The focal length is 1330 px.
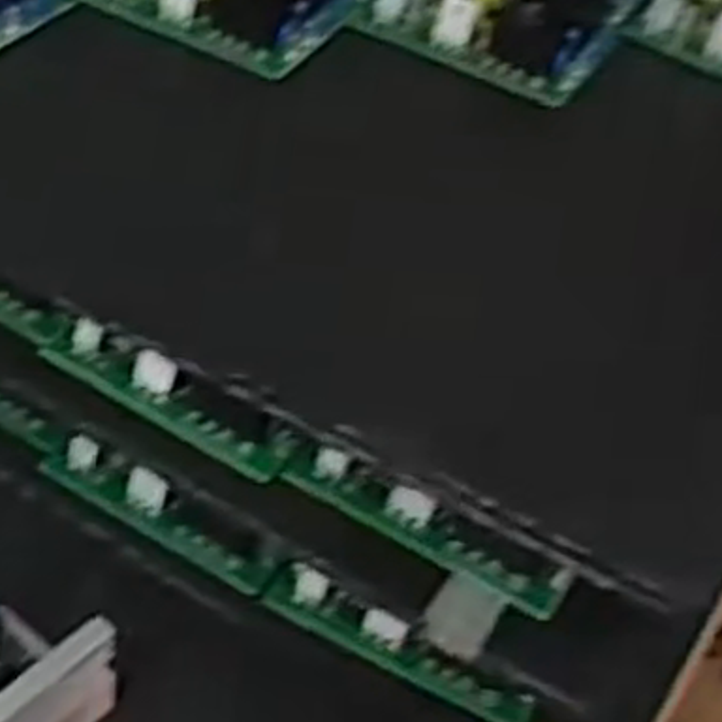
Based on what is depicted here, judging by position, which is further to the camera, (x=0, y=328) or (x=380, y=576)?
(x=0, y=328)

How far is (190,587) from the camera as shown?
52.2cm

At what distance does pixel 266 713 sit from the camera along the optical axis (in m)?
0.510

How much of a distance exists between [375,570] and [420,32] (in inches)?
10.70

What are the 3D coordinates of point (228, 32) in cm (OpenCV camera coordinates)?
(-6.0, -14.7, 59.7)

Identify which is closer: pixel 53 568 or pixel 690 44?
pixel 53 568

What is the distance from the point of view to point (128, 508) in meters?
0.540

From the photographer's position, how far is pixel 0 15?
571mm

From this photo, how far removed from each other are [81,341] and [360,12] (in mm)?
217

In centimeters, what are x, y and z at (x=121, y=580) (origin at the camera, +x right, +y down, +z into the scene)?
(-9.6, 8.8, 52.7)

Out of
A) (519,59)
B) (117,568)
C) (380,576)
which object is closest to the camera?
(380,576)

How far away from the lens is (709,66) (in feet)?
2.116

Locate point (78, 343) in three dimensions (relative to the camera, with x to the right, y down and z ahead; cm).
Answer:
(-11.2, -0.7, 51.9)

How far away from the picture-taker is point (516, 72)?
607mm

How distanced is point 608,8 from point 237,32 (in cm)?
18.7

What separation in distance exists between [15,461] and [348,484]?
0.153 metres

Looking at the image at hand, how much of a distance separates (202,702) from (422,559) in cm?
10.9

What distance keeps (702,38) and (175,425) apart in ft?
1.070

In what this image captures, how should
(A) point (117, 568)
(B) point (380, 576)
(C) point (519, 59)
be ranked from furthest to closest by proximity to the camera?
(C) point (519, 59) → (A) point (117, 568) → (B) point (380, 576)

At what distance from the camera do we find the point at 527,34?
60.1 centimetres

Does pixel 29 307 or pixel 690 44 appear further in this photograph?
pixel 690 44

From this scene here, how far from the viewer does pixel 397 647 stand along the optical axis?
0.509 m

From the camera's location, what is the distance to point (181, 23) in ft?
1.973
